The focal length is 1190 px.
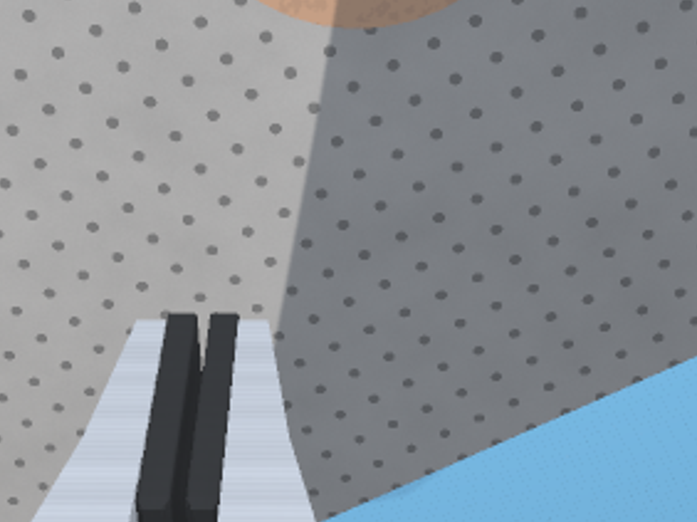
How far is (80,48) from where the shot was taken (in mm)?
346

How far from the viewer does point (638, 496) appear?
5.107 feet

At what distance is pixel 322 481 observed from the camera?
45.1 cm

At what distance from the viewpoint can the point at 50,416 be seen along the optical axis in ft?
1.40

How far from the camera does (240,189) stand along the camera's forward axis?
0.38 m
